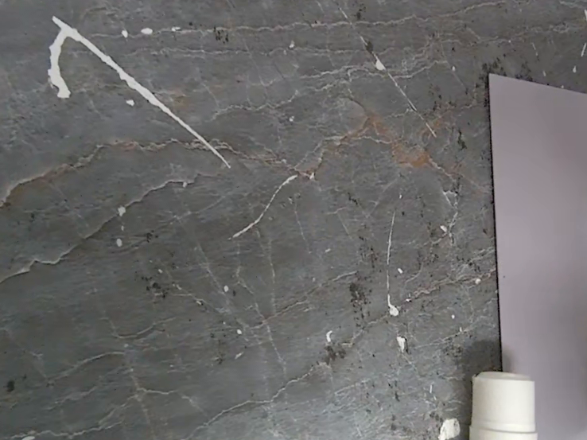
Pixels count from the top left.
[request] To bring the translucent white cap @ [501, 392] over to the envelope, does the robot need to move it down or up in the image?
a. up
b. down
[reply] a
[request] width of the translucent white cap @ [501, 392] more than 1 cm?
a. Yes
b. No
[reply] a
